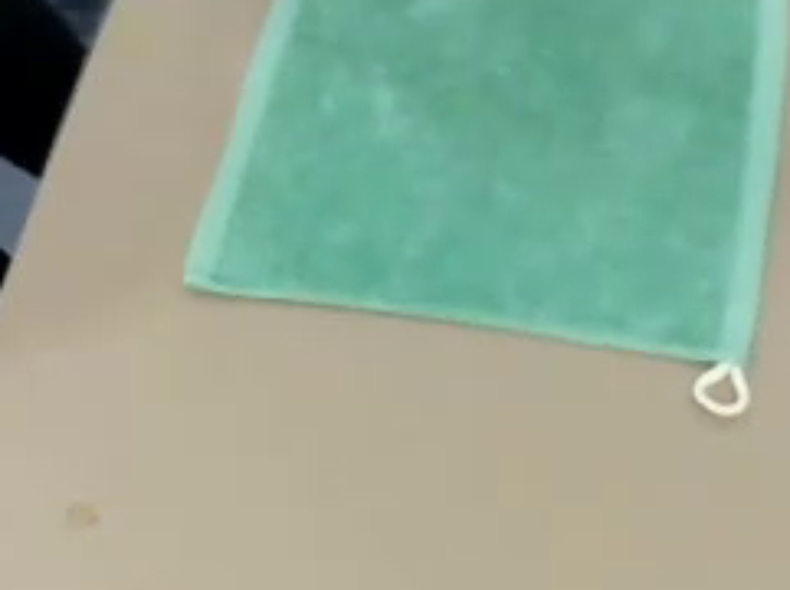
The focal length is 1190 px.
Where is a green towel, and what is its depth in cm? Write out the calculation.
Position in the image: (513, 106)
Edge pixels: (252, 61), (778, 135)
Apparent span = sqrt((778 - 252)^2 + (135 - 61)^2) = 531 px
Actual span: about 34.0 cm
Distance = focal length * actual span / apparent span = 1190 * 34.0 / 531 = 76.2 cm
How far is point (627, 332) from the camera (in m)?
0.654
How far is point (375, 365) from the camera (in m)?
0.677
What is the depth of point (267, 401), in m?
0.680
